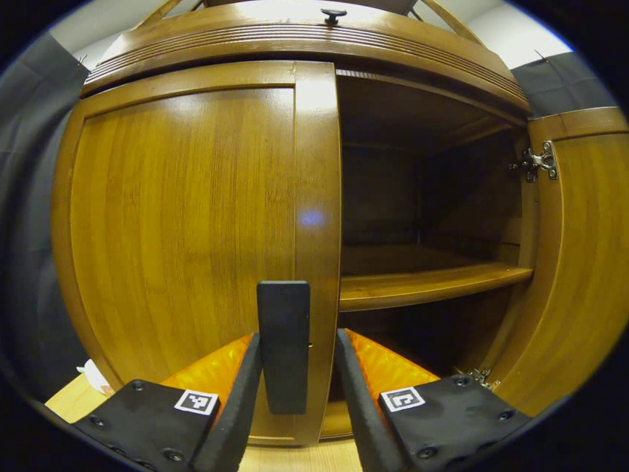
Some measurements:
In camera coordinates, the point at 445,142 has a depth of 0.370 meters.
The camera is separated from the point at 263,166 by 0.153 meters.
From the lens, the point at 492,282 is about 0.200 meters away.
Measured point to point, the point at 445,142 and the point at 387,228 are 0.259 meters apart.
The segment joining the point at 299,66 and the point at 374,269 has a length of 0.255 meters.
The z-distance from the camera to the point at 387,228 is 0.536 meters.
